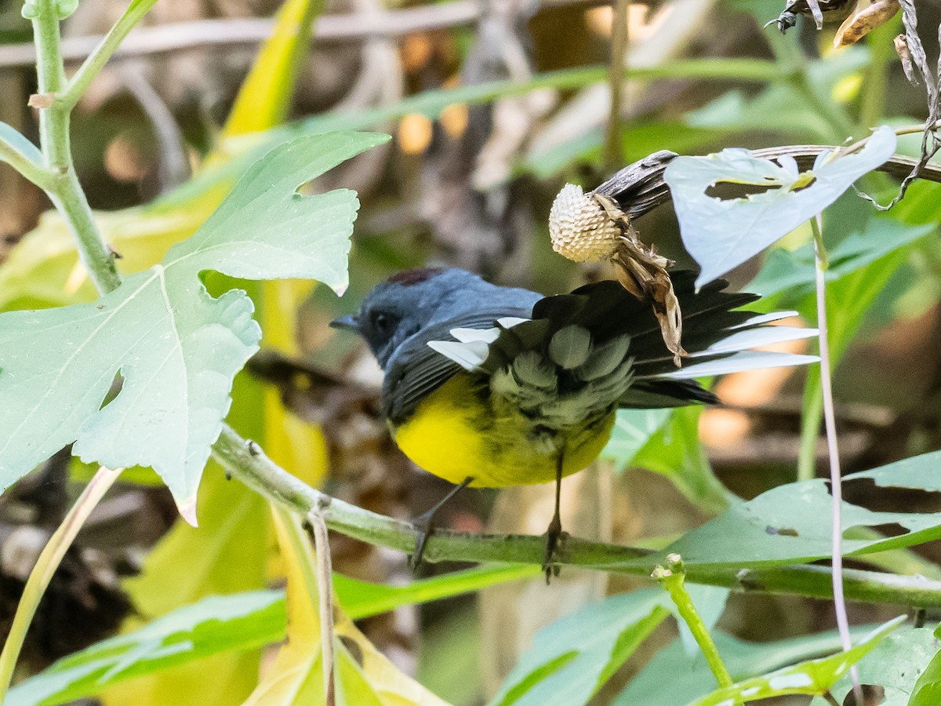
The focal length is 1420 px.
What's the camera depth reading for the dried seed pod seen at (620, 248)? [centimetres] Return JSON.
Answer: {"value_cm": 26.2}
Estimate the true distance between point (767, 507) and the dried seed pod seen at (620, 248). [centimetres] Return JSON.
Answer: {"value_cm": 10.0}
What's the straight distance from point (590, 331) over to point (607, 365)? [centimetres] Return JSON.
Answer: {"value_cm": 1.6}
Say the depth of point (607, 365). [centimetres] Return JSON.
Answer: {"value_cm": 34.5}
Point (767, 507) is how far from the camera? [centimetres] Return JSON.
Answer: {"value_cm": 33.4}
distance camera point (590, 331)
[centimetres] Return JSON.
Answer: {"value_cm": 33.1}
